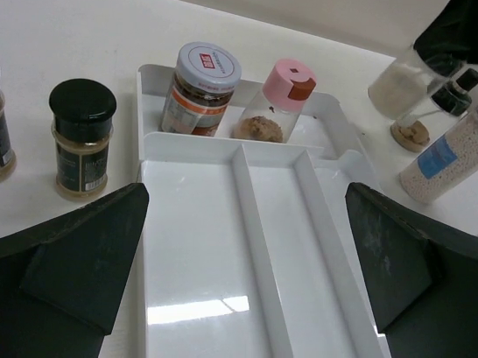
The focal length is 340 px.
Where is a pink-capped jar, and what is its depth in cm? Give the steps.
Pixel: (267, 121)
Opposite edges: (258, 140), (297, 61)
Size in the image = sqrt((297 - 258)^2 + (140 - 61)^2) = 88 px
Real size: about 9.4 cm
Distance = focal length * real size / size in the image = 340 * 9.4 / 88 = 36.3 cm
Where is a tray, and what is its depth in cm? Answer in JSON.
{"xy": [251, 274], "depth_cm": 30.3}
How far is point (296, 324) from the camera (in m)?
0.29
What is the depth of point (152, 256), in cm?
27.9
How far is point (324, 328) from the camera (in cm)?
29.7
